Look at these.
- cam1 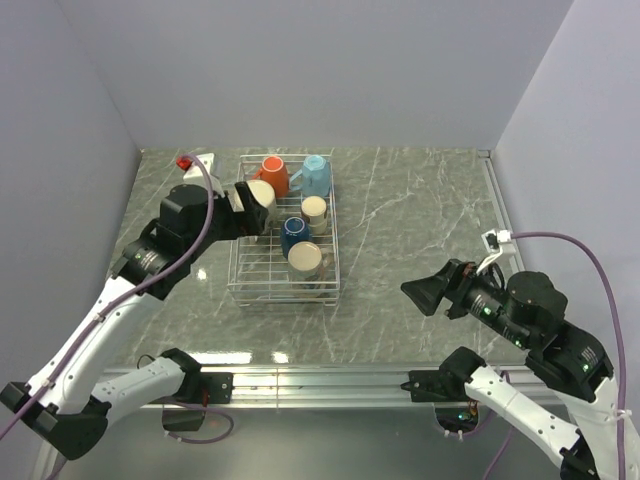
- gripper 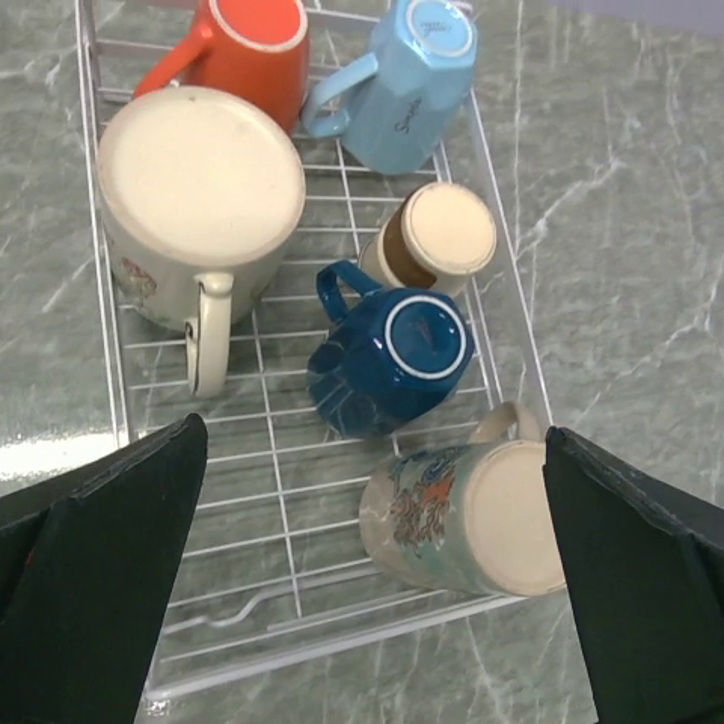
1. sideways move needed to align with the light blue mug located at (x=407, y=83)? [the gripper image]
right: 0.009 m
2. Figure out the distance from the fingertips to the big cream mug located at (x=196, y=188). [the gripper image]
about 0.200 m
